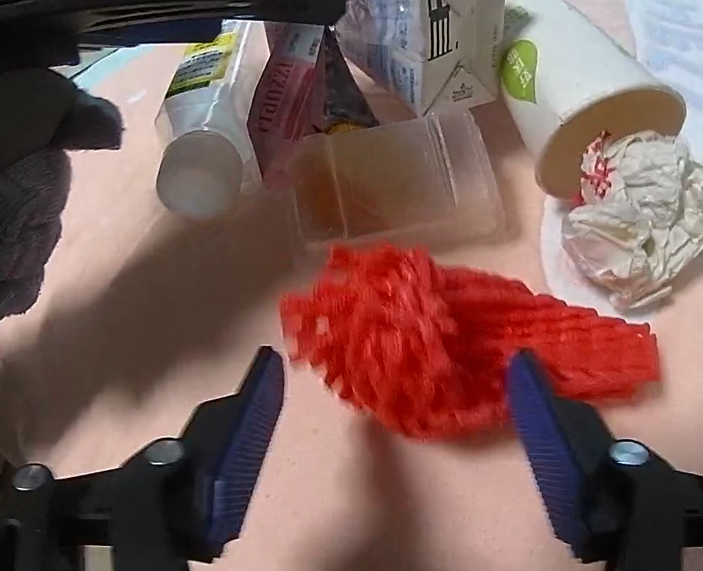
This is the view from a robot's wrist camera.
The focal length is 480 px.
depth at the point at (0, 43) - 87 mm
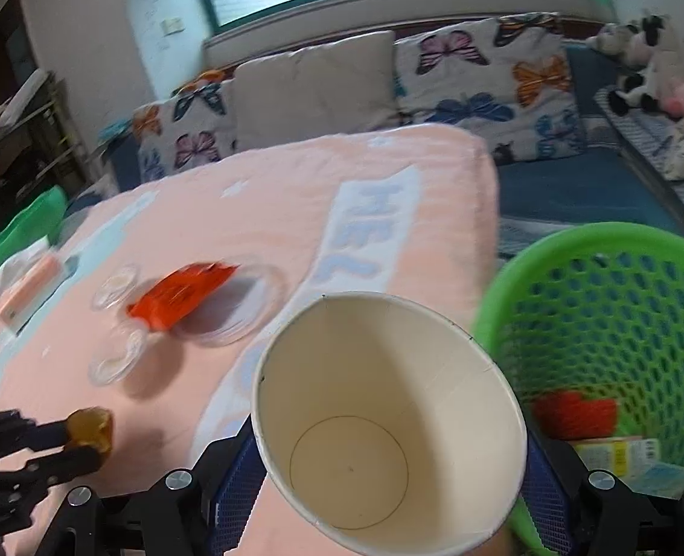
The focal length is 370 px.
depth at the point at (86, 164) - 1729 mm
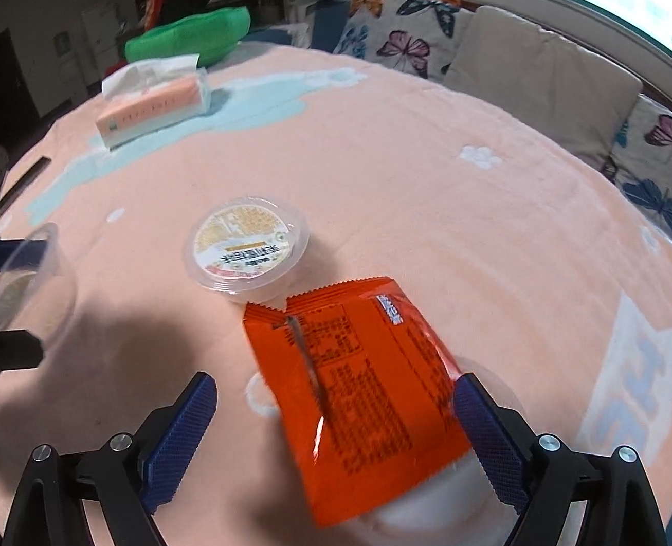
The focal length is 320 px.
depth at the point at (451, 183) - 242 mm
